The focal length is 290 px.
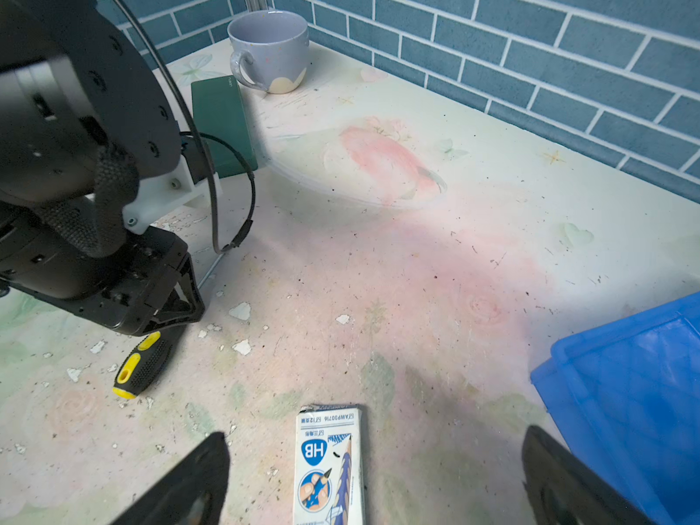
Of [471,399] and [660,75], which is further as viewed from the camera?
[660,75]

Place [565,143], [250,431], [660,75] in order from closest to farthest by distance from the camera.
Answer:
1. [250,431]
2. [660,75]
3. [565,143]

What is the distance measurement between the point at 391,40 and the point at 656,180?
46.4 cm

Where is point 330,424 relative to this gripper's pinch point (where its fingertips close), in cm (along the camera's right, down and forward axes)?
(-2.1, 6.3, 13.1)

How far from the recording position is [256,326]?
0.286 meters

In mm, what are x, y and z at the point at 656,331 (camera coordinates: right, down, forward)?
(297, 63, 267)

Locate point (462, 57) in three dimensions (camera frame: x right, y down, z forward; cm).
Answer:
(18.2, -30.7, 47.4)

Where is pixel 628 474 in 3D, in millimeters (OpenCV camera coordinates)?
(169, 120, 166)

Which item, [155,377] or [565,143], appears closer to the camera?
[155,377]

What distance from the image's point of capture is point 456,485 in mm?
211

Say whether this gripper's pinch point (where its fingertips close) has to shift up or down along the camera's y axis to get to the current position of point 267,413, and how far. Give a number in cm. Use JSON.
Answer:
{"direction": "down", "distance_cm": 6.3}

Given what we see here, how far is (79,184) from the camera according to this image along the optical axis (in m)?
0.130

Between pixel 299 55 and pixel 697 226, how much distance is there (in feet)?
1.905

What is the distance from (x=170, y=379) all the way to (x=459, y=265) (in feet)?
0.969

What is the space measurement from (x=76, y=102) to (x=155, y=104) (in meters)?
0.028

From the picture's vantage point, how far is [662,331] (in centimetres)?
26.7

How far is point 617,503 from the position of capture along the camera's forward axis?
56mm

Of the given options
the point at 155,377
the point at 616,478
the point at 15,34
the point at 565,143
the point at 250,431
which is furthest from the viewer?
the point at 565,143

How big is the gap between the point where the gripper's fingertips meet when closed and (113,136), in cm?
13.8

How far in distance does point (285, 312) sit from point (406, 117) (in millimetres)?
350

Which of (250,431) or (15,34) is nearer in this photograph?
(15,34)

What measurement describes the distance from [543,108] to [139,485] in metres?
0.624

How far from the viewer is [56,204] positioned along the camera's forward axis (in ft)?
0.455

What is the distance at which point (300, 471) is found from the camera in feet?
0.686

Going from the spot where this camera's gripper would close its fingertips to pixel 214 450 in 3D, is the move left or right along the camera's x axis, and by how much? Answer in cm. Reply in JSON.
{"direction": "left", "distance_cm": 4.7}

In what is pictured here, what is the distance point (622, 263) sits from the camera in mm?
317

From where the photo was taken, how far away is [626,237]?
0.336 m
